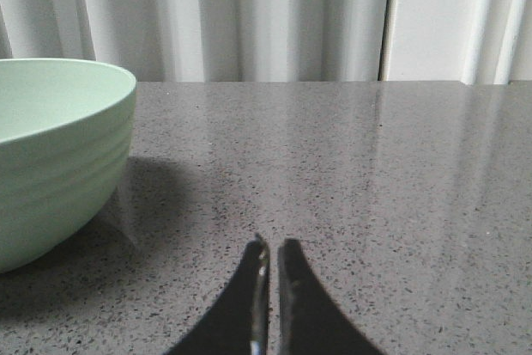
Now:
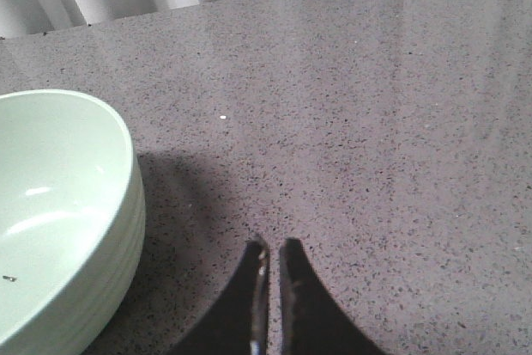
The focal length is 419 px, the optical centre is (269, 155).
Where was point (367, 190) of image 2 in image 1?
[332, 197]
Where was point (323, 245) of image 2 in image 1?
[285, 227]
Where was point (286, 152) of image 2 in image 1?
[262, 169]
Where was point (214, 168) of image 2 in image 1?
[194, 171]
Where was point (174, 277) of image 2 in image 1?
[136, 235]
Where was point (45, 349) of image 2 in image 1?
[12, 193]
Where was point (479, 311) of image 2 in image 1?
[425, 282]
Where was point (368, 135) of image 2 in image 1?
[338, 166]
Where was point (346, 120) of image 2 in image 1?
[319, 156]
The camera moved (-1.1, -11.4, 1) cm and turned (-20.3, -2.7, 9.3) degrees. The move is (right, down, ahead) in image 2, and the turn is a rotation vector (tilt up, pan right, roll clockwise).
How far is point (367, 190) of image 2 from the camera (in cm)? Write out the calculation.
Match in image 1: (332, 197)
Lens distortion: small
Without the rotation = (332, 197) rotated by (20.3, 2.7, -9.3) degrees = (349, 33)
Disparity in y = 33 − 190 = -157 px
Pixels from centre = 33 − 155 = -122 px
Depth = (focal length × move down − pixels from centre × move ahead) ÷ disparity = (419 × (-11.4) − (-122) × 1) ÷ (-157) = (-4776.6 − (-122)) ÷ (-157) = -4654.6 ÷ (-157) = 29.6 cm
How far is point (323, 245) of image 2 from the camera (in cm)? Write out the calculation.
Match in image 1: (285, 227)
Lens distortion: small
Without the rotation = (285, 227) rotated by (20.3, 2.7, -9.3) degrees = (304, 72)
Disparity in y = 72 − 245 = -173 px
Pixels from centre = 72 − 155 = -83 px
Depth = (focal length × move down − pixels from centre × move ahead) ÷ disparity = (419 × (-11.4) − (-83) × 1) ÷ (-173) = (-4776.6 − (-83)) ÷ (-173) = -4693.6 ÷ (-173) = 27.1 cm
